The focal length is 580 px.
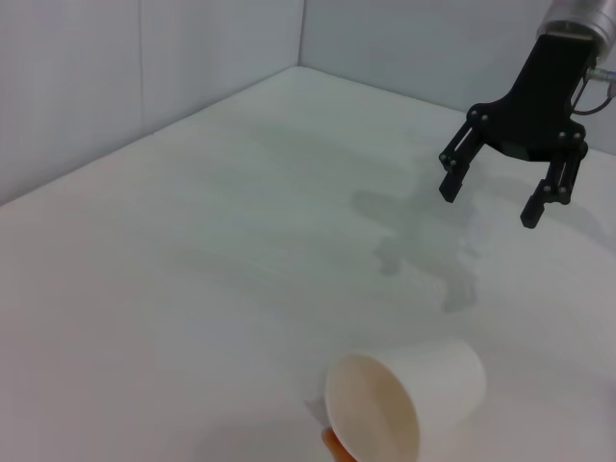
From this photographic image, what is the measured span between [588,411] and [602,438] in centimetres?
2.3

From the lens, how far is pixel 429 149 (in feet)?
2.499

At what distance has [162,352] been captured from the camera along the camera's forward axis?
398 mm

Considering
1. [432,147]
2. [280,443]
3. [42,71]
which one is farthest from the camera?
[432,147]

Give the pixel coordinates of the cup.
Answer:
(405,403)

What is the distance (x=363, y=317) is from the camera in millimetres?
461

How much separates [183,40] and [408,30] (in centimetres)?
36.4

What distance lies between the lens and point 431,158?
73.9cm

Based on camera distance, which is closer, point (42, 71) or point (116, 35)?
point (42, 71)

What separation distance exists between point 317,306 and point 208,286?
0.287ft

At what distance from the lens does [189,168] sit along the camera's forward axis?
2.036 feet

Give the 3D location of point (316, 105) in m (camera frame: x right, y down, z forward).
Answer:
(0.021, -0.183, 0.835)

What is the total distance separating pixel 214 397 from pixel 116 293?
0.122 m

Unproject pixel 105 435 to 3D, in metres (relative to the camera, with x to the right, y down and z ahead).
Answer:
(-0.112, 0.116, 0.339)

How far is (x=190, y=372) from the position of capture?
387 mm

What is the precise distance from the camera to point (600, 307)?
52.2cm

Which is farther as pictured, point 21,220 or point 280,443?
point 21,220

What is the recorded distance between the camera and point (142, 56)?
0.624 metres
